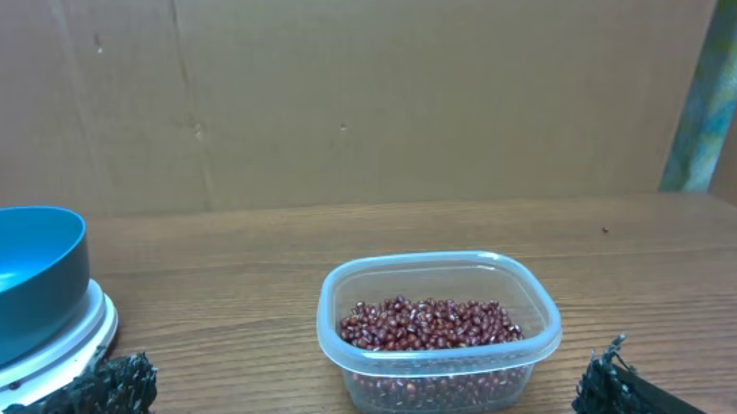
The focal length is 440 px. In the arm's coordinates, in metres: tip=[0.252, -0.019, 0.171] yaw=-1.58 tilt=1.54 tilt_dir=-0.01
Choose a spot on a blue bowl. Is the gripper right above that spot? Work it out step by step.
Blue bowl: at (14, 249)
Going straight down, the gripper lands: below the picture
Offset right in the picture ≈ -0.317 m
Offset up in the picture ≈ 0.262 m
Picture right, in the arm's axes = (cos(yaw), sin(yaw)) = (cos(-1.58), sin(-1.58)) = (-0.009, -1.000)
Picture up, in the arm's axes = (-sin(yaw), cos(yaw)) = (1.000, -0.009)
Move = offset right × picture right + offset up × picture up = -0.317 × (-0.009, -1.000) + 0.262 × (1.000, -0.009) = (0.265, 0.315) m
New position = tip + move = (0.252, -0.019) + (0.265, 0.315) = (0.517, 0.296) m
Length of the move = √(0.265² + 0.315²) = 0.412 m
Lined up (within 0.02 m)? 0.412 ≥ 0.02, so no
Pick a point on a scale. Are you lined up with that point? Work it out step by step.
Scale: at (23, 382)
Going straight down, the gripper lands: below the picture
Offset right in the picture ≈ -0.246 m
Offset up in the picture ≈ 0.153 m
Picture right, in the arm's axes = (cos(yaw), sin(yaw)) = (cos(-1.58), sin(-1.58)) = (-0.009, -1.000)
Picture up, in the arm's axes = (-sin(yaw), cos(yaw)) = (1.000, -0.009)
Move = offset right × picture right + offset up × picture up = -0.246 × (-0.009, -1.000) + 0.153 × (1.000, -0.009) = (0.155, 0.245) m
New position = tip + move = (0.252, -0.019) + (0.155, 0.245) = (0.407, 0.226) m
Length of the move = √(0.155² + 0.245²) = 0.290 m
Lined up (within 0.02 m)? 0.290 ≥ 0.02, so no
